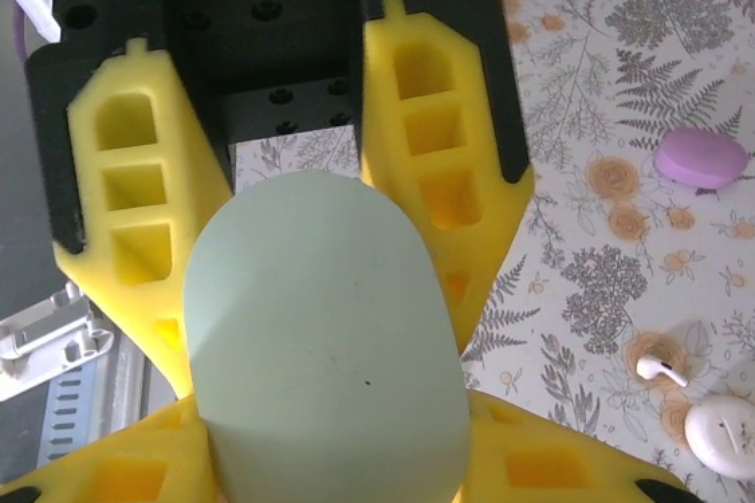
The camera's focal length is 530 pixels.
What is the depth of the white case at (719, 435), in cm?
32.2
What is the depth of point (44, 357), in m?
0.417
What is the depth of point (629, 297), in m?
0.386
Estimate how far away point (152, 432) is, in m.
0.075
